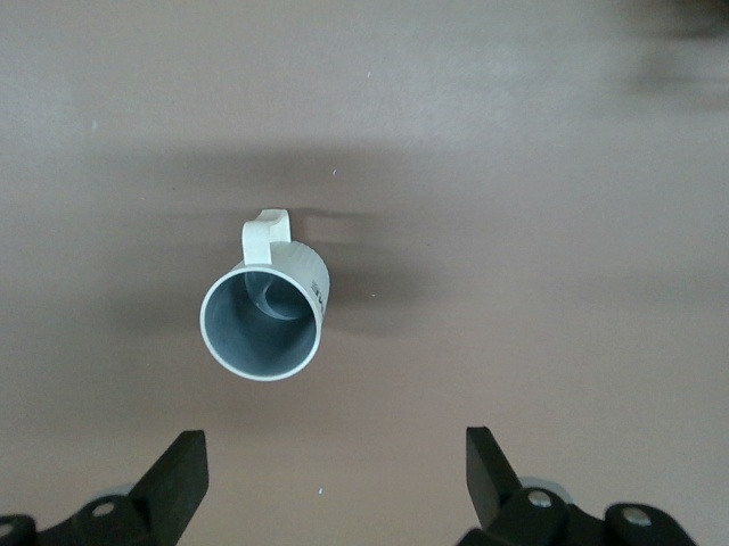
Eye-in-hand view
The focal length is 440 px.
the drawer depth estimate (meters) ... No drawer in this image.
